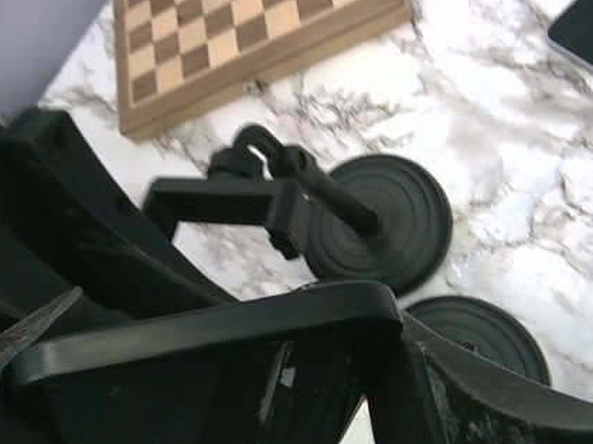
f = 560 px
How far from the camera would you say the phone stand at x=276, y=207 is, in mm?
The phone stand at x=276, y=207 sits about 220 millimeters away.
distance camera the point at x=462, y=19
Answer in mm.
It's 436 millimeters away.
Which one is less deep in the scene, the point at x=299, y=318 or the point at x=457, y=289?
The point at x=299, y=318 is closer to the camera.
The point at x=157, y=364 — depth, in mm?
89 millimeters, roughly.
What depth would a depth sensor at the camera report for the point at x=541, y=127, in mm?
It's about 390 millimeters away.
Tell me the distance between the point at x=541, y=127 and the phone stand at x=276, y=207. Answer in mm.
About 249 millimeters, straight-line.
